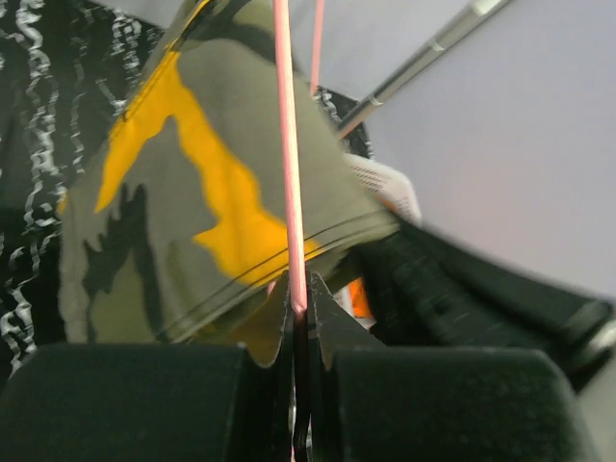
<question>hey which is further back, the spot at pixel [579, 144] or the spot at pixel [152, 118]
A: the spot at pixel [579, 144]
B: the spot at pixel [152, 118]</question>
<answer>A: the spot at pixel [579, 144]</answer>
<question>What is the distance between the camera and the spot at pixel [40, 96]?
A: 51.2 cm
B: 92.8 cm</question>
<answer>A: 51.2 cm</answer>
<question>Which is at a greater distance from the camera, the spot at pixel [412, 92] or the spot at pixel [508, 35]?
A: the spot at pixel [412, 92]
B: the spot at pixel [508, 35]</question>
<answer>A: the spot at pixel [412, 92]</answer>
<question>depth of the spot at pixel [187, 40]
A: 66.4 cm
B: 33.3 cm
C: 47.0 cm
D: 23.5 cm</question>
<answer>D: 23.5 cm</answer>
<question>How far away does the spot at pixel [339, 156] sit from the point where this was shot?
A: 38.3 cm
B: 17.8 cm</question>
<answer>B: 17.8 cm</answer>
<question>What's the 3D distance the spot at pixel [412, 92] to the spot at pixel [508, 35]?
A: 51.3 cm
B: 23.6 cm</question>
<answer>B: 23.6 cm</answer>
